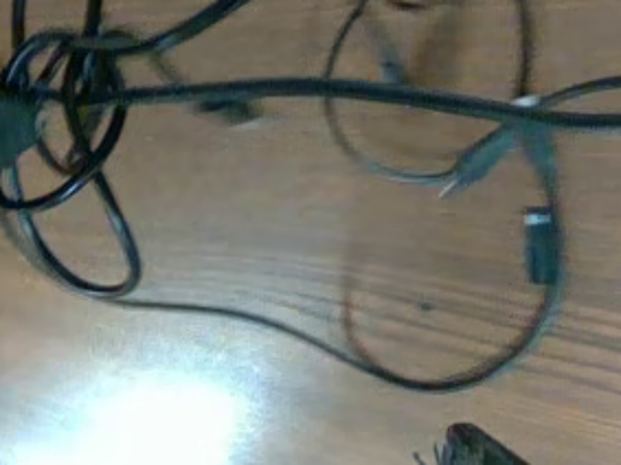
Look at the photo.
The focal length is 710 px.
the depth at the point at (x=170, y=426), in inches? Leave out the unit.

18.7

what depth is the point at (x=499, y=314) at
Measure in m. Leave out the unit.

0.355

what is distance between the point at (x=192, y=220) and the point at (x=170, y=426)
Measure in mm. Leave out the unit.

143

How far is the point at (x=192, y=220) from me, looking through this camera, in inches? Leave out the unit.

17.4

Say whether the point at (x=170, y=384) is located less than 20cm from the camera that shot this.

no

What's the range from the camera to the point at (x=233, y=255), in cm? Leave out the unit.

43.0

